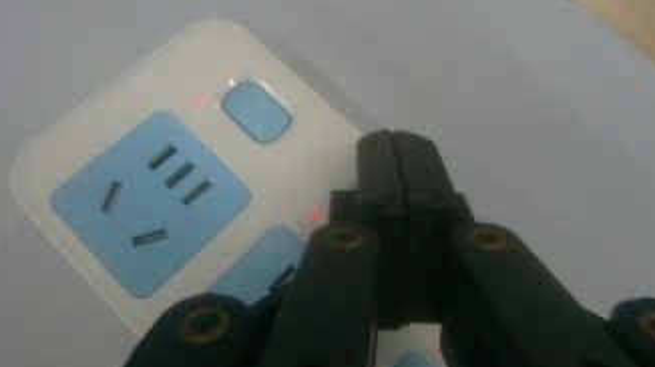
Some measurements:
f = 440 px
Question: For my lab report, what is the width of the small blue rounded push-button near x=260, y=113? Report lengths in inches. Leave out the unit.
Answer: 0.5

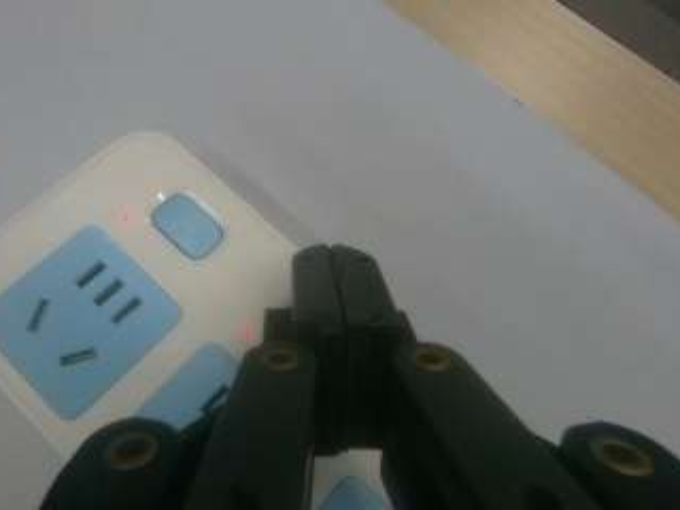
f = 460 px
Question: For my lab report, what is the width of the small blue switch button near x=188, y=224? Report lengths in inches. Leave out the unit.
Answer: 0.5

